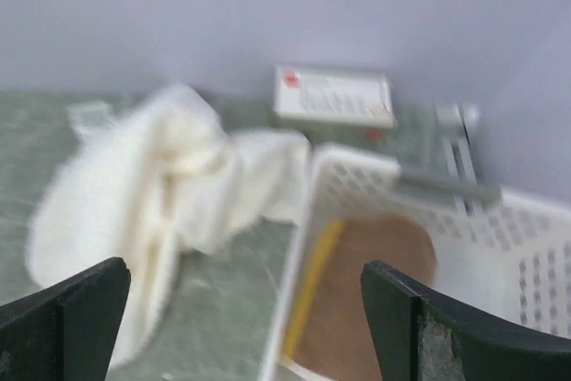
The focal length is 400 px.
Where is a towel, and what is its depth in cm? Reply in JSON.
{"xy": [166, 184], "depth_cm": 31.2}
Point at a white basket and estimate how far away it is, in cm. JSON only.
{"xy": [514, 257], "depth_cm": 34.6}
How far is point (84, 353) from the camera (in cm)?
10.9
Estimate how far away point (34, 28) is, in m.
0.34
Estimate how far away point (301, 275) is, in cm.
33.8
